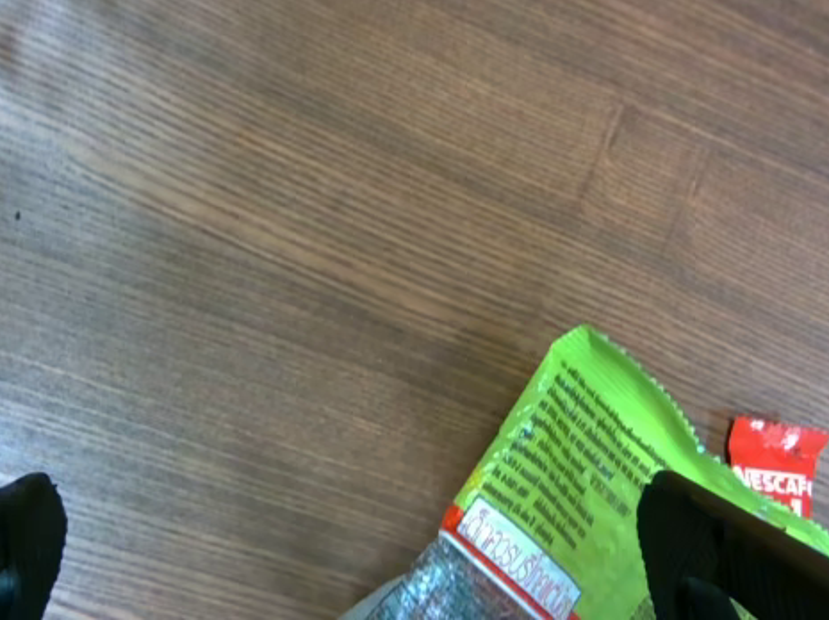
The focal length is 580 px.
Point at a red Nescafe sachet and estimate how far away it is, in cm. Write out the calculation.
Location: (776, 464)
Endpoints: (727, 453), (814, 473)
Apparent span = √((814 - 727)² + (473 - 453)²) = 89 px
True span ≈ 3.3 cm
Distance from the camera = focal length × true span / apparent span = 580 × 3.3 / 89 = 21.5 cm
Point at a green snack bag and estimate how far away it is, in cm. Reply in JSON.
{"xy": [603, 460], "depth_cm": 17.6}
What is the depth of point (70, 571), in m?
0.179
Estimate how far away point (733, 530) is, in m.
0.074
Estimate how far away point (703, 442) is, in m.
0.206
